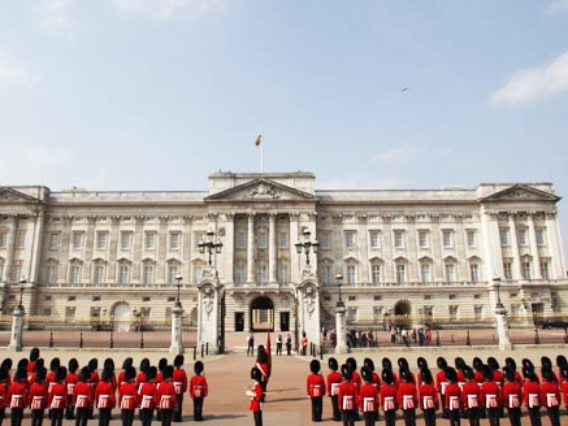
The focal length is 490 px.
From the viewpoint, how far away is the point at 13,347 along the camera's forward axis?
27.6 meters

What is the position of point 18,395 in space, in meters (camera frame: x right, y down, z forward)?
(-5.67, 3.91, 10.30)

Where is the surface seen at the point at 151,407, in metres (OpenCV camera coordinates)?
(-2.76, 4.03, 10.15)

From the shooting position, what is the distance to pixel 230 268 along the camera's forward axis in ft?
174

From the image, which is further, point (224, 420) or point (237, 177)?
point (237, 177)

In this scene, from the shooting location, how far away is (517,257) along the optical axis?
56.0 meters

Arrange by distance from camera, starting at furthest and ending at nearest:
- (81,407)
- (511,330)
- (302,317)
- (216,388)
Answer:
(511,330) → (302,317) → (216,388) → (81,407)

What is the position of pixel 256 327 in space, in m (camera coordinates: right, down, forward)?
(-2.99, 12.34, 52.77)

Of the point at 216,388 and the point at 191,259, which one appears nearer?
the point at 216,388

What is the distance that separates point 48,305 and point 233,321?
2125 cm

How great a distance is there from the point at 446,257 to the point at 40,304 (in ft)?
152

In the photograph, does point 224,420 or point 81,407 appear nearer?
point 81,407

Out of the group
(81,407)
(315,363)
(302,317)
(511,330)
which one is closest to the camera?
(81,407)

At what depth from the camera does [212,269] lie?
2995 cm

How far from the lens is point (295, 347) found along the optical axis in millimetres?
32307

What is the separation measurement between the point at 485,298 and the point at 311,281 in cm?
3458

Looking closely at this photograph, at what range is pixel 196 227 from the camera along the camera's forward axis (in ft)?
184

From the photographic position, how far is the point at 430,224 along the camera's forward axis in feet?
190

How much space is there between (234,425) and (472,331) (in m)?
39.9

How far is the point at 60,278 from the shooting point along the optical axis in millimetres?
54675

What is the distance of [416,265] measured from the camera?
56916 millimetres

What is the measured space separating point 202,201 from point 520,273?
1437 inches

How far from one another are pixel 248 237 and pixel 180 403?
42.2 metres
